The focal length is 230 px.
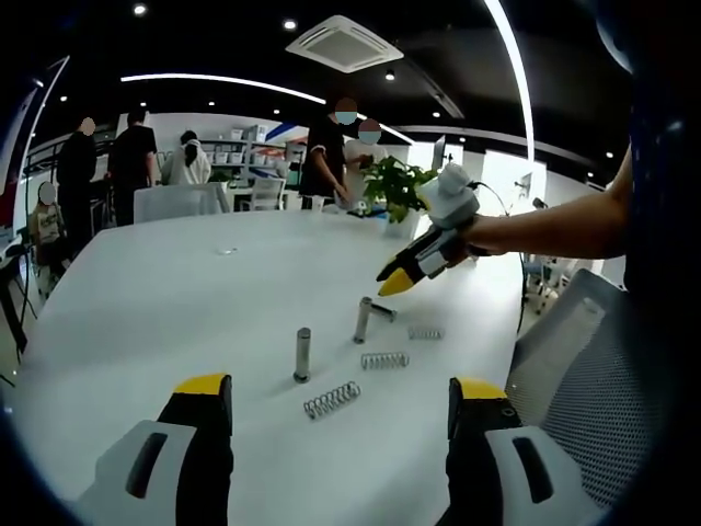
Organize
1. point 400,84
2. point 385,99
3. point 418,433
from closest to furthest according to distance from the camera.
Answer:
point 418,433, point 400,84, point 385,99

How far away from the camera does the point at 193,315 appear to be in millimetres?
261

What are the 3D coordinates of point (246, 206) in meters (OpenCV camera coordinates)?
(-1.351, -0.870, 2.843)

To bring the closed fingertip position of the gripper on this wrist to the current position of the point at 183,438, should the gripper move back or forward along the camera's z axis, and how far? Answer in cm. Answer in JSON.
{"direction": "back", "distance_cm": 7.0}

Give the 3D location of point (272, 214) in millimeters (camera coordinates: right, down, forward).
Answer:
(-371, -281, 1085)

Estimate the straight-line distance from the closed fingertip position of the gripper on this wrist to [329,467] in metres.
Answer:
0.09

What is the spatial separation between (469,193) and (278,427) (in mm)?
329

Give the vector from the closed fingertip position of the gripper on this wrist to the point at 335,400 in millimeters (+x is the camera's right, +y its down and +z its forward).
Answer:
(-14, 58, 71)

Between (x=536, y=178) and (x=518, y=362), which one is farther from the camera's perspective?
(x=536, y=178)

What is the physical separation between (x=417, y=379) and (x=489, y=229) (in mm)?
209

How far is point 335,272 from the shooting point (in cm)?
47.8

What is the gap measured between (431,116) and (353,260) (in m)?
4.94

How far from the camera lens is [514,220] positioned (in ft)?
0.82

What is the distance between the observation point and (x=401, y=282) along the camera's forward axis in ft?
1.02

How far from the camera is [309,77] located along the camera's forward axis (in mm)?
2849

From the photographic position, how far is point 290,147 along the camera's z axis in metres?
3.55

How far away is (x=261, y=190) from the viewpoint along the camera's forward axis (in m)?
2.85

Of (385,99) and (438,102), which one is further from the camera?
(385,99)

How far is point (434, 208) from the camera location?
28.5cm

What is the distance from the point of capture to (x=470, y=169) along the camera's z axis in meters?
4.22

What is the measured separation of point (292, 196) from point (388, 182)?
2.52 meters

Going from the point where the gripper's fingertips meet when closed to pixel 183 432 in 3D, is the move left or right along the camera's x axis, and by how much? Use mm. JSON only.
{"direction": "left", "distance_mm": 58}

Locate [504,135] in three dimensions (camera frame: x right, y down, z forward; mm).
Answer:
(3181, -2749, 3293)

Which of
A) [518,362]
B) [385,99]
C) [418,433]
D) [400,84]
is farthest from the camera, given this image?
[385,99]

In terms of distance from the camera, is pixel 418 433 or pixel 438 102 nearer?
pixel 418 433

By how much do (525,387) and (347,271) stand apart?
15.53 inches

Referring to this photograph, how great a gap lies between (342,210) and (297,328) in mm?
1283
